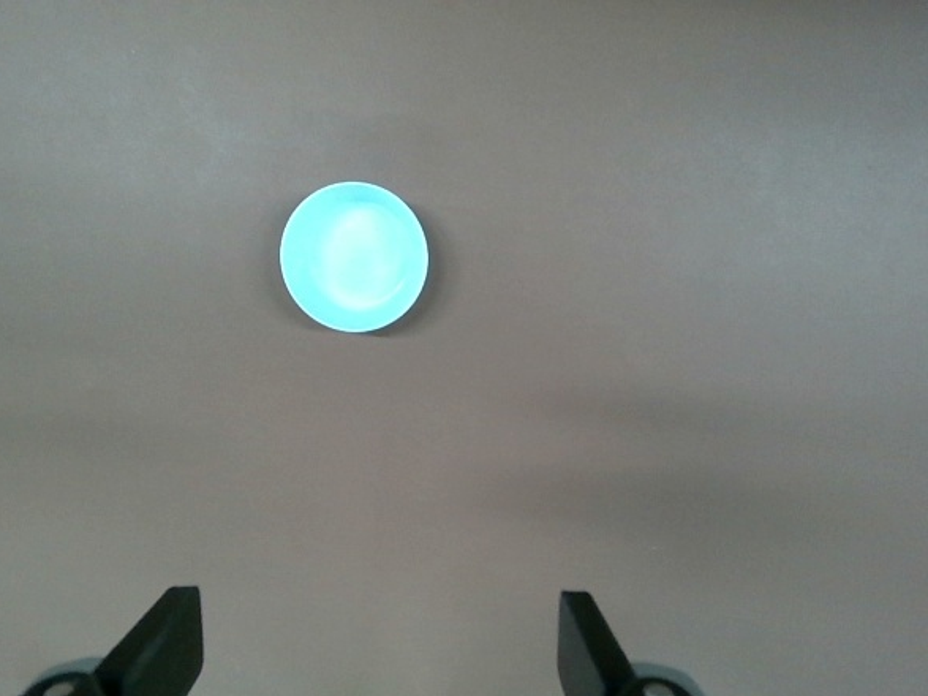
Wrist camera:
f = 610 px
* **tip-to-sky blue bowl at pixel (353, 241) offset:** 4.9 cm left; 13.8 cm up; 38.8 cm forward
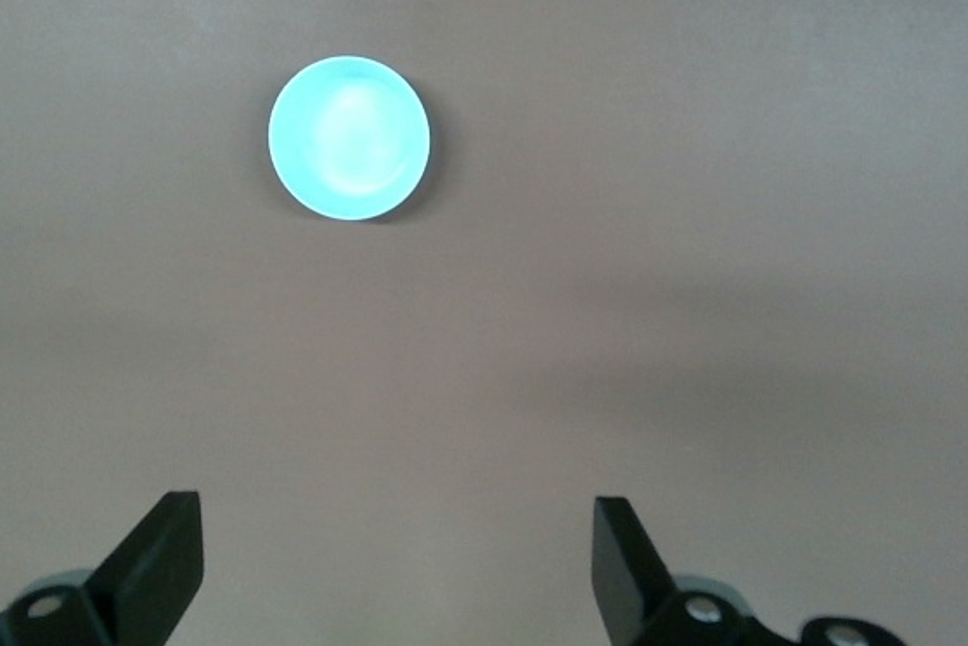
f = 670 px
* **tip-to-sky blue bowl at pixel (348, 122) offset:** 6.4 cm left; 13.2 cm up; 38.9 cm forward
